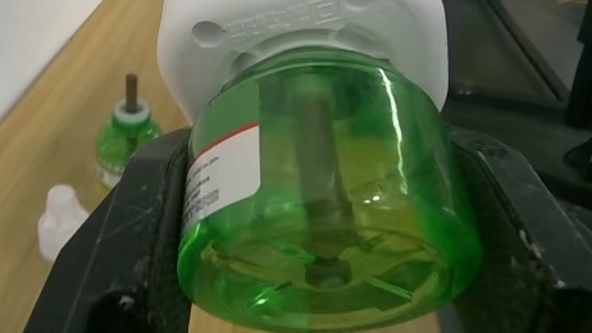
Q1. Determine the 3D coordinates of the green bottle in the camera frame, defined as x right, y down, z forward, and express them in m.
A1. [0.007, 0.014, 0.060]

